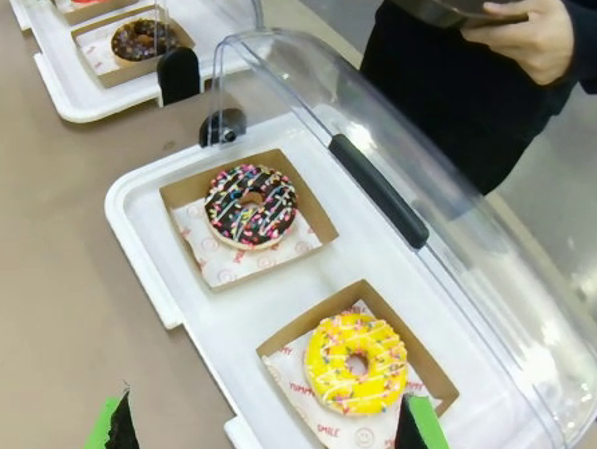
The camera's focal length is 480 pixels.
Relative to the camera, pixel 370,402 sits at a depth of 38.7 cm.
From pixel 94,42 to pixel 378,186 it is 54.1 cm.
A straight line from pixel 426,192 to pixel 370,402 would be 18.4 cm long.
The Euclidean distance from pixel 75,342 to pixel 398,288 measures 32.3 cm.
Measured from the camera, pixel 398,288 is 48.9 cm away.
